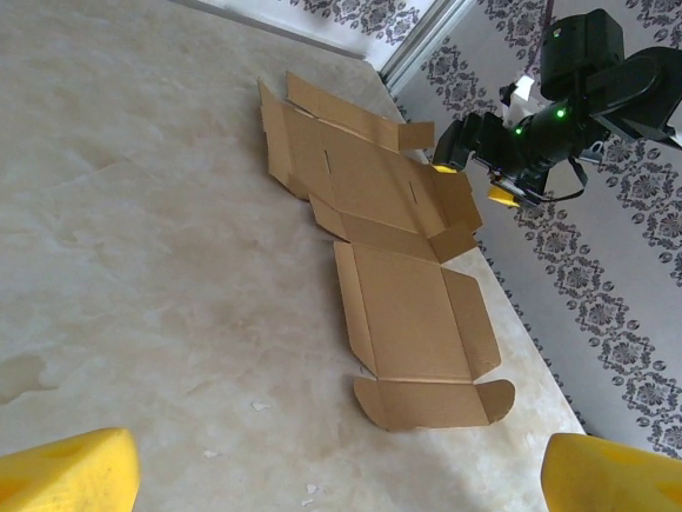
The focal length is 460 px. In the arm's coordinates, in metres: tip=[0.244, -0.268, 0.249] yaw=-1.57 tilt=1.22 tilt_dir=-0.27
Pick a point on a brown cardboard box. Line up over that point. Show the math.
Brown cardboard box: at (419, 324)
Going straight down, the gripper lands: below the picture
Error right in the picture: about 0.261 m
Error up in the picture: about 0.254 m
Picture right, in the arm's axes = (cos(yaw), sin(yaw)) = (cos(-1.57), sin(-1.57)) = (0.001, -1.000)
Picture up, in the arm's axes = (-sin(yaw), cos(yaw)) = (1.000, 0.001)
Move = error right * picture right + error up * picture up = 0.261 * (0.001, -1.000) + 0.254 * (1.000, 0.001) = (0.254, -0.261) m
New position = tip + move = (0.244, -0.268) + (0.254, -0.261) = (0.498, -0.529) m
Distance to move = sqrt(0.254^2 + (-0.261)^2) = 0.364 m
Already lined up (within 0.02 m)? 0.364 >= 0.02, so no
